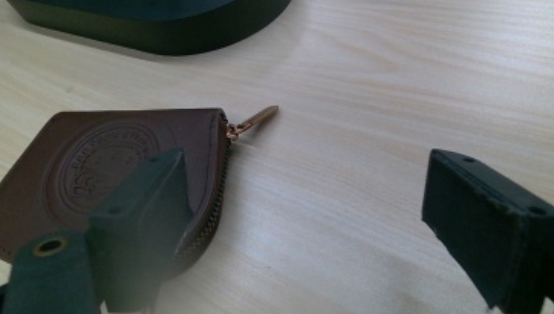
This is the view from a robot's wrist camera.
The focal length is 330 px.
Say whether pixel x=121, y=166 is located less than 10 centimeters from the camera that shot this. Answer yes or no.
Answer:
no
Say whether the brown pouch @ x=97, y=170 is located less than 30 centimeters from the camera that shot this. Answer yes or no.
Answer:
yes
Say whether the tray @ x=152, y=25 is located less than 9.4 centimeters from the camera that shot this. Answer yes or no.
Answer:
no
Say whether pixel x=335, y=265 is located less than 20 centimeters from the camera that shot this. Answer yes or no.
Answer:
yes
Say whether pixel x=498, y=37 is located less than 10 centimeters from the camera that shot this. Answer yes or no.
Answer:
no
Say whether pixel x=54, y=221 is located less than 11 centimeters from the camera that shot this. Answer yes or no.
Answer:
no
